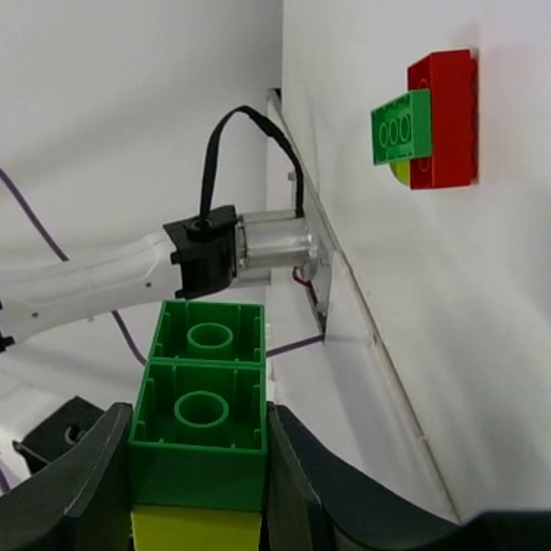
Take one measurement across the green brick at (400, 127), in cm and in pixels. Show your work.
Physical size ≈ 3.1 cm
Edge pixels: (400, 97), (402, 158)
Size in the image = sqrt((402 - 400)^2 + (158 - 97)^2) = 61 px
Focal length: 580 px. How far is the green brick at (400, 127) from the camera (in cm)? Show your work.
Depth = focal length * physical size / size in the image = 580 * 3.1 / 61 = 29.5 cm
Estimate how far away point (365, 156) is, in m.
0.46
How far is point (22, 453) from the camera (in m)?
0.41
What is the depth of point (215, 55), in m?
0.84
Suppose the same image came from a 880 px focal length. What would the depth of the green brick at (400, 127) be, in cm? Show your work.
Depth = focal length * physical size / size in the image = 880 * 3.1 / 61 = 44.7 cm
